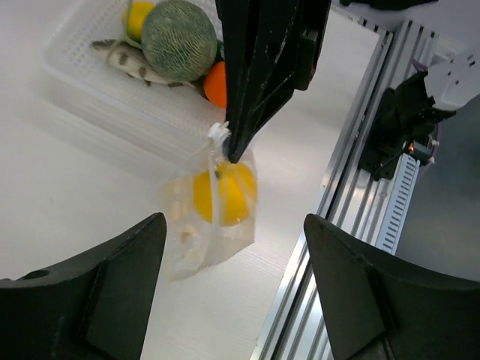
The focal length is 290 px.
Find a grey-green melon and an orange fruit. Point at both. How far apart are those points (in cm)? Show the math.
Grey-green melon: at (178, 37), depth ≈ 41.8 cm
Orange fruit: at (215, 80), depth ≈ 48.0 cm
Gap across the image ≈ 6.3 cm
Depth gap = 48.0 - 41.8 = 6.2 cm
Distance = √(gap across the image² + depth gap²) = √(6.3² + 6.2²) = 8.8 cm
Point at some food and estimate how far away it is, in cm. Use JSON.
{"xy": [237, 181], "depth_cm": 21.9}
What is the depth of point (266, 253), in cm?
48.9
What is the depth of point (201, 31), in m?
0.432
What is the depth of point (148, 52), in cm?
44.2
